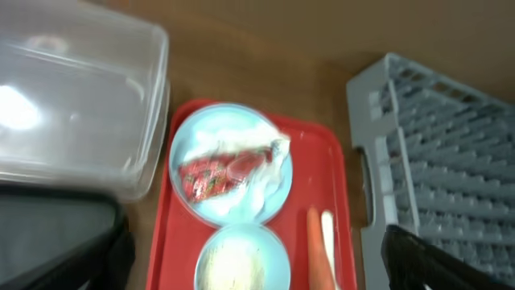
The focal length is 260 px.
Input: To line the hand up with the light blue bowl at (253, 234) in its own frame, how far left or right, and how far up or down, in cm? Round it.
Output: 1cm to the left; 19cm down.
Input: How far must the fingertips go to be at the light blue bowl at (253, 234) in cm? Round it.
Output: 27cm.
